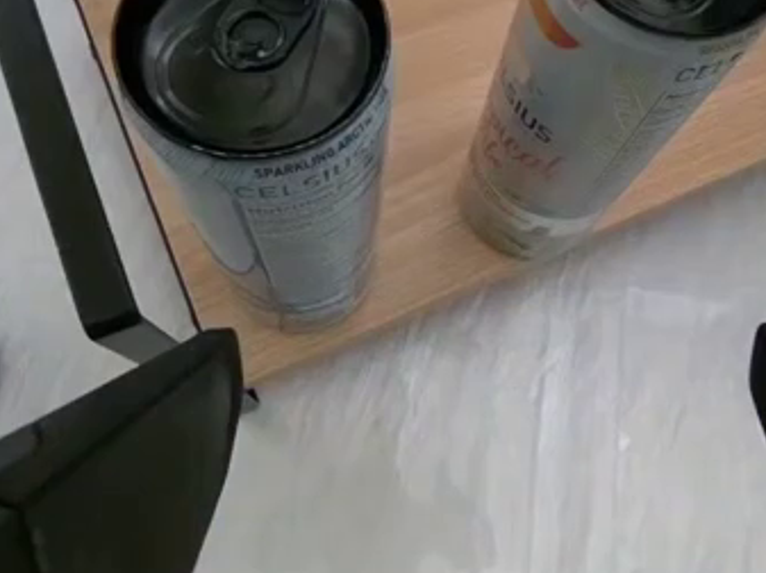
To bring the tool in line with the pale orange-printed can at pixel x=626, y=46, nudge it right.
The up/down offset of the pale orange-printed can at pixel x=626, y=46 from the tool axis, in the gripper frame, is 4 cm up.
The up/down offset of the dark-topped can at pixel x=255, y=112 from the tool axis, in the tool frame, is 3 cm up.
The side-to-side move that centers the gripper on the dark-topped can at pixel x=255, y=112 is 4 cm left.
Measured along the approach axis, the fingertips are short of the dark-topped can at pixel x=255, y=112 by 5 cm.
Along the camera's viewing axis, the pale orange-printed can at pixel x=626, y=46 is 16 cm out.
